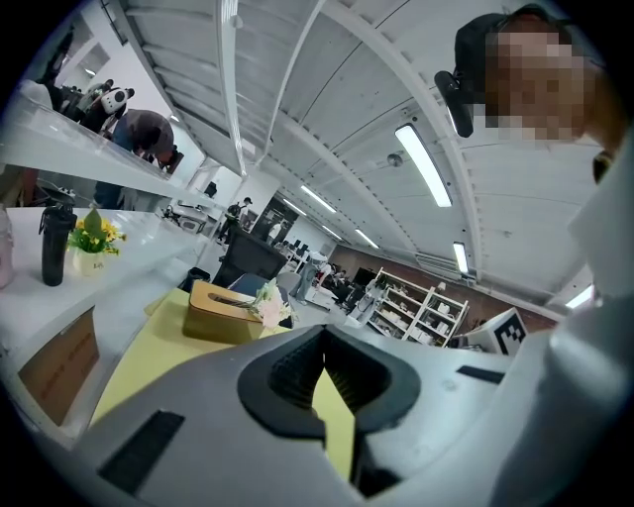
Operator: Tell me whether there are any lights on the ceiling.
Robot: Yes, there are several long lights on the ceiling.
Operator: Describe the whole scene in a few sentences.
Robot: A fisheye view shows a tilted office or workshop with a white ceiling, long lights and white shelving in the background. Black gripper jaws are in the foreground, near a yellow surface holding a brownish box, with a dark bottle and a pot of yellow flowers on a white counter to the left. A person with a blurred face and a dark cap leans in at the upper right, and other people are farther back.
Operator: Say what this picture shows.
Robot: It shows a wide-angle view past a gripper's black jaws into a bright indoor workspace with desks, shelves and several people.
Operator: How far do you reckon point <379, 121> is from the point located at <222, 310>, in cm?
Robot: Roughly 235 cm
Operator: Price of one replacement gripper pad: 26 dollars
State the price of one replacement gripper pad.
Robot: One replacement gripper pad costs 26 dollars.
